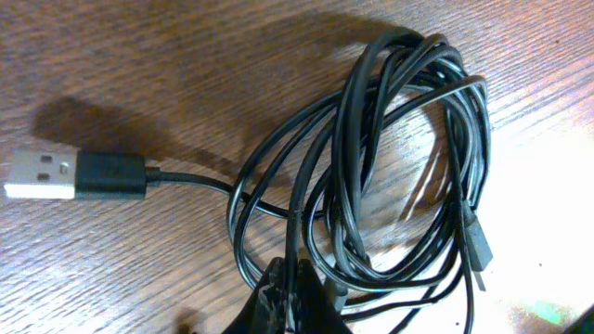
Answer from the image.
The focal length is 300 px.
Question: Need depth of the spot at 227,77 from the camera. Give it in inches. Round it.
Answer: 4

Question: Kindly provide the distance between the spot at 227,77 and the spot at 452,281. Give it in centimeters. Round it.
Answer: 17

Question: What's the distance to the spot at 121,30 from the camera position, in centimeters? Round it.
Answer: 8

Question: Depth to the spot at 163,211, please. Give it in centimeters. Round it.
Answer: 10

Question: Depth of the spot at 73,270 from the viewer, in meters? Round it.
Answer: 0.09

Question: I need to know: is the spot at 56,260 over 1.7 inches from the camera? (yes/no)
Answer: yes

